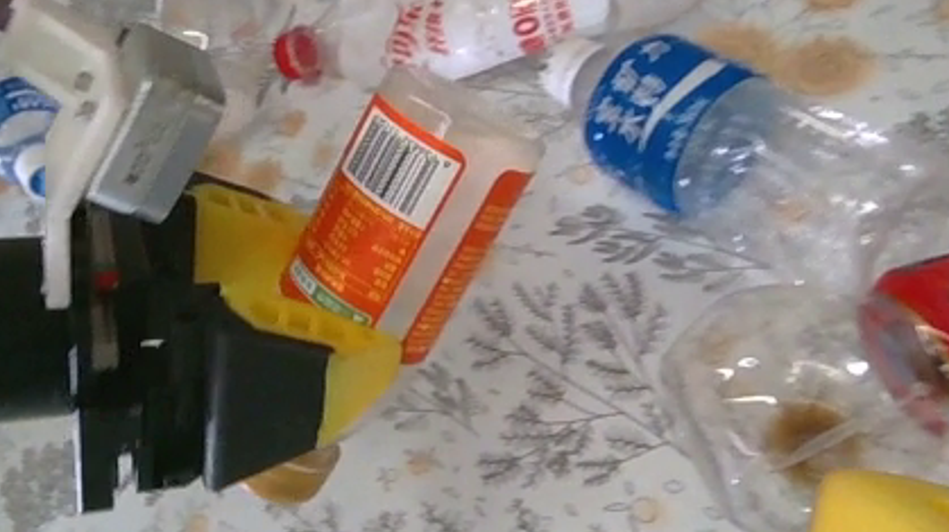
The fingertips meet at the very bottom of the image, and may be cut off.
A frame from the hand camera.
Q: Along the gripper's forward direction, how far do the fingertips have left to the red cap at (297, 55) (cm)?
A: 42.9 cm
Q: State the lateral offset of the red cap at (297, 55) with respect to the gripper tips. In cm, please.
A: 3.4 cm to the left
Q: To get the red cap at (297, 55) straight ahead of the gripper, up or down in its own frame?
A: down
